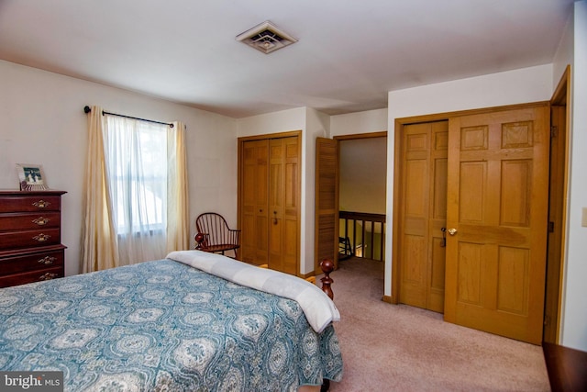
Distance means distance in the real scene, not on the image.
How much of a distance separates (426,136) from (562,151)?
3.73 feet

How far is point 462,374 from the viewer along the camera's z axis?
209 centimetres

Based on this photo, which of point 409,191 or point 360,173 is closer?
point 409,191

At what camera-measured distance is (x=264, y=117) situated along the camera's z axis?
4566mm

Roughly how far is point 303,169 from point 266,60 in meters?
1.84

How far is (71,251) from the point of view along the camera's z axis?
10.1 feet

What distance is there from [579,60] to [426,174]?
1589 mm

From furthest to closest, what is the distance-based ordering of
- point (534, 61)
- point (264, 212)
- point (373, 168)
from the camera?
point (373, 168), point (264, 212), point (534, 61)

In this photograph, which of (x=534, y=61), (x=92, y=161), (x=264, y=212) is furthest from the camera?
(x=264, y=212)

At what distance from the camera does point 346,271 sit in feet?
15.1

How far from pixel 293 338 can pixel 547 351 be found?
111 centimetres

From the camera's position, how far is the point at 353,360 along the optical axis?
224 cm

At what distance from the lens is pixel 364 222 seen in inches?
219

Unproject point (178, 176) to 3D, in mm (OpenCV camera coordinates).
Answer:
(-1554, -260, 3936)

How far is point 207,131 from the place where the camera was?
4.45 metres

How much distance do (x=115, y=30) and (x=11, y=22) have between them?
0.68 meters

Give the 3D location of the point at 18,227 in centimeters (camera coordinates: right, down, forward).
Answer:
(-226, 26, 239)

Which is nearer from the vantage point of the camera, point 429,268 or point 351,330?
point 351,330

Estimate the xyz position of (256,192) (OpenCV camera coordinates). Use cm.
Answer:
(-61, -6, 475)

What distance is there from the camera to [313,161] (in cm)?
425

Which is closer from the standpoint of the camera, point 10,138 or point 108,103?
point 10,138

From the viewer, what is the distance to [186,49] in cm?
236

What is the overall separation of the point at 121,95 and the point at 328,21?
2715mm
